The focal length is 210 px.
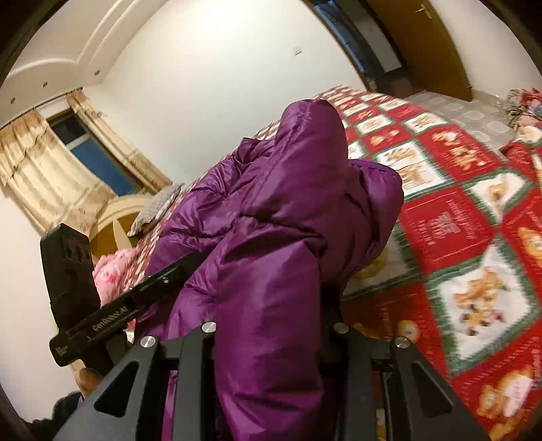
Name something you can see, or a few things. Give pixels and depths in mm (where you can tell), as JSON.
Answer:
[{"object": "pillow", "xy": [159, 207], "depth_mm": 1506}, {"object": "quilt", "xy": [467, 244]}, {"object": "curtained window", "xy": [88, 152]}]

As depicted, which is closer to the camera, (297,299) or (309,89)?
(297,299)

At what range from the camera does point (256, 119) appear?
2.031 meters

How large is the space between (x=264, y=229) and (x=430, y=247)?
0.177m

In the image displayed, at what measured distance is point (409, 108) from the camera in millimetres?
348

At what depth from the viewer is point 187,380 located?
0.048 metres

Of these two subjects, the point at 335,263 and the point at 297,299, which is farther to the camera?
the point at 335,263

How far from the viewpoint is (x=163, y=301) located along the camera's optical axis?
5.19 inches

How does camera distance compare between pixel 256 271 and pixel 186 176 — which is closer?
pixel 256 271

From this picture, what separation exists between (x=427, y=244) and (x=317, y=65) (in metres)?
2.264

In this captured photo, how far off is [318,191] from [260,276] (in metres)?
0.039

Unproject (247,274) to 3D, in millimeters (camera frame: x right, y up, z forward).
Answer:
(-9, -14, 71)

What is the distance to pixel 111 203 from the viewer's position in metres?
1.443

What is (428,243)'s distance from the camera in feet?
0.537

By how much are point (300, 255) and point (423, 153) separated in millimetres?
304

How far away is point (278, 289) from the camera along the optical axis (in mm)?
65

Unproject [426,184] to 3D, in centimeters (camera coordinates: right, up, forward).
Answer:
(19.1, 6.1, 20.6)

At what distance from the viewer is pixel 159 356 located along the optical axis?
2.42 inches
